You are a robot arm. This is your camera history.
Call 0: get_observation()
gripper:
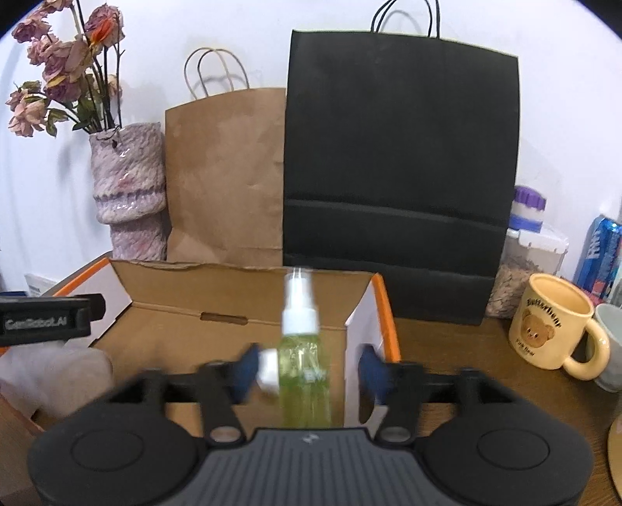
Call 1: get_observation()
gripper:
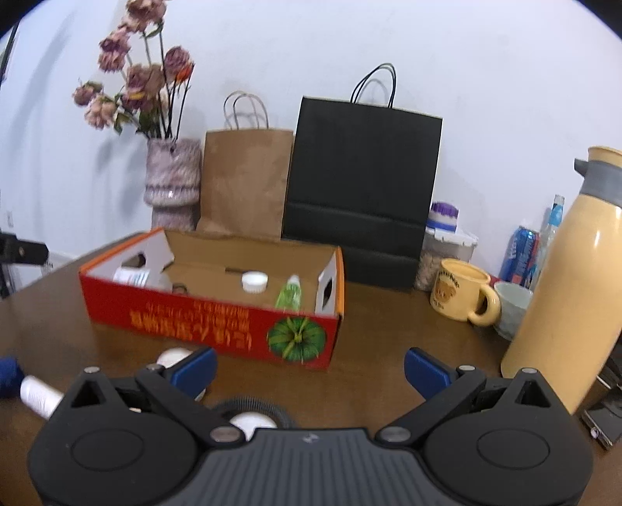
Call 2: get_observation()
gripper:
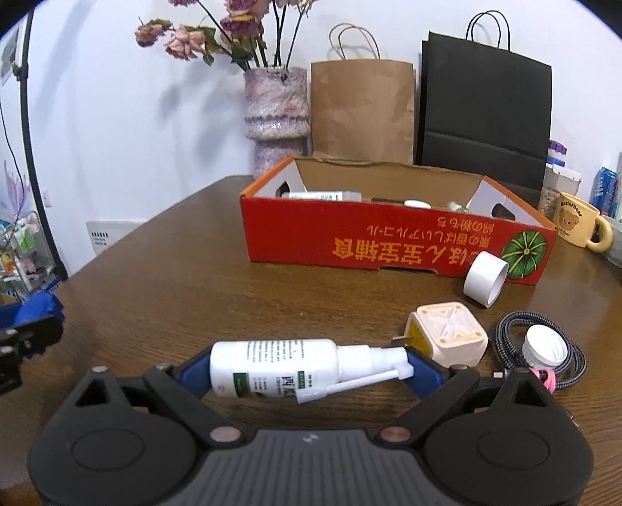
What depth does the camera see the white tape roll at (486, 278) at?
20.2 cm.
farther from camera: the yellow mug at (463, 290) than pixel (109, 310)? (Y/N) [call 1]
Y.
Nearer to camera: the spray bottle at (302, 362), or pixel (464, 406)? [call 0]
Pixel (464, 406).
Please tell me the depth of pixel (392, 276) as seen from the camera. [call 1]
50.5 cm.
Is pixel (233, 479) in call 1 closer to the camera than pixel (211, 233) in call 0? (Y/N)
Y.
